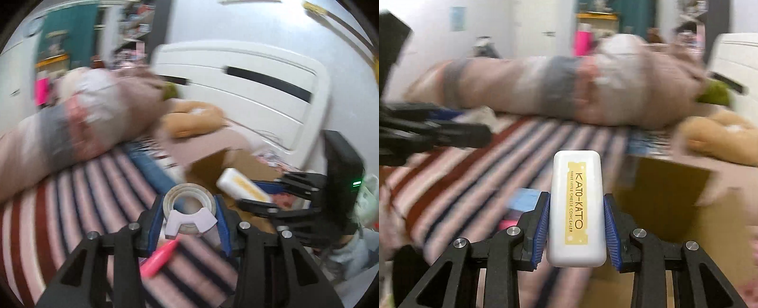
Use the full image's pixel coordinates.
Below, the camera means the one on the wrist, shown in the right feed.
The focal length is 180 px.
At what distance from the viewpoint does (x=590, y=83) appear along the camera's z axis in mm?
617

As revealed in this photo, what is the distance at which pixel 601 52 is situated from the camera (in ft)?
1.98

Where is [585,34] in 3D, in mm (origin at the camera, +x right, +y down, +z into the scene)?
(235, -1742, 2211)

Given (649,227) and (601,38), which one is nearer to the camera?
(649,227)

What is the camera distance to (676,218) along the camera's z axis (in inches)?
10.10

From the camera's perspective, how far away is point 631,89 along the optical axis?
0.54m

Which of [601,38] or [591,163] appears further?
[601,38]

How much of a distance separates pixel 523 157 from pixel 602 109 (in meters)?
0.33

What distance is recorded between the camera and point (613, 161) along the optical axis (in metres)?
0.52

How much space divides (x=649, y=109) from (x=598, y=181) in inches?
22.48

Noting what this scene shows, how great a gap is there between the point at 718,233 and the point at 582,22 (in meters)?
3.06

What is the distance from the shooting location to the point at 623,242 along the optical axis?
70 mm

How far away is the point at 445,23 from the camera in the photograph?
5.134ft

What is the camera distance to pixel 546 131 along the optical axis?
25.75 inches

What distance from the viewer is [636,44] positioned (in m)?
0.52

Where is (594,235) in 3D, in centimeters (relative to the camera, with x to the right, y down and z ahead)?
(1.4, 4.5, 9.1)

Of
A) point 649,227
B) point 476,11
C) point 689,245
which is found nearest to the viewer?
point 689,245

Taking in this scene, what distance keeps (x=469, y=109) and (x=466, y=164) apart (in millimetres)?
458

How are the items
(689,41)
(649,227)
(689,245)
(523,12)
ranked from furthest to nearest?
(523,12), (689,41), (649,227), (689,245)

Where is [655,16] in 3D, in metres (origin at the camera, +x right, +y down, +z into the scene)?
(1.353, -2.156, 1.962)

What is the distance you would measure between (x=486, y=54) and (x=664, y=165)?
2629 mm

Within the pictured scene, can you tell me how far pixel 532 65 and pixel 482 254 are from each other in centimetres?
74.3
